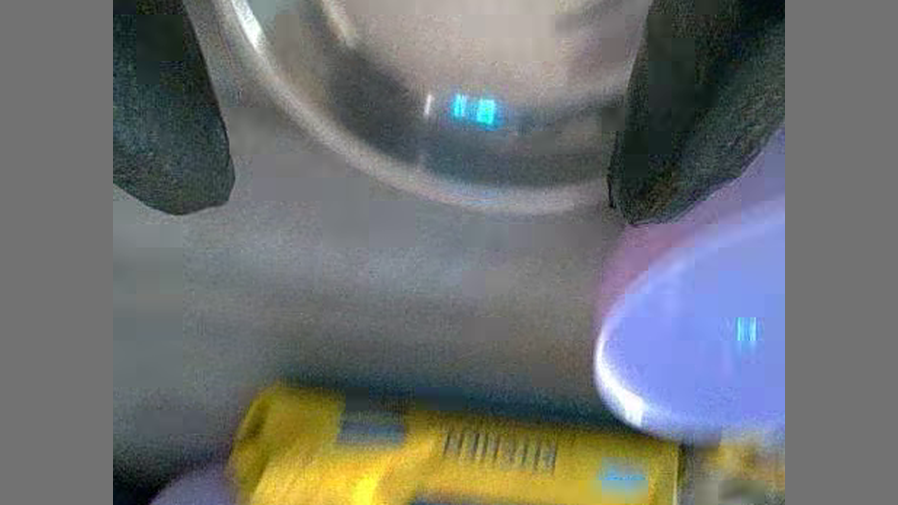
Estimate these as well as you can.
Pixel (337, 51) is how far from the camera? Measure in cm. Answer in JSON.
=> {"result_cm": 15.4}
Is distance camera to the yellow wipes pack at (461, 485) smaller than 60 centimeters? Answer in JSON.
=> {"result": true}
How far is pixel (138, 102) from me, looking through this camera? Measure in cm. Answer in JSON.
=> {"result_cm": 7.2}
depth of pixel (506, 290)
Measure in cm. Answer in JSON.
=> {"result_cm": 25.8}
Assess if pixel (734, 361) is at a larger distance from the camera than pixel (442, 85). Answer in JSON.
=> {"result": true}
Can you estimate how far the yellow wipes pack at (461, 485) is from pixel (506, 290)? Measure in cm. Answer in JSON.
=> {"result_cm": 10.4}
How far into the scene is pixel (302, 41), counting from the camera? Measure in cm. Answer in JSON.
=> {"result_cm": 14.7}
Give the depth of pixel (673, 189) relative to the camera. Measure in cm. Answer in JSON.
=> {"result_cm": 7.9}
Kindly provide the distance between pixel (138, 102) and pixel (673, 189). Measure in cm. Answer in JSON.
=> {"result_cm": 7.0}
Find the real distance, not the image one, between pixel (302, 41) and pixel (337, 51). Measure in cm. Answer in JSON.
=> {"result_cm": 1.0}
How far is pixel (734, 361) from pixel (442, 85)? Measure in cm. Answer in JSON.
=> {"result_cm": 15.7}
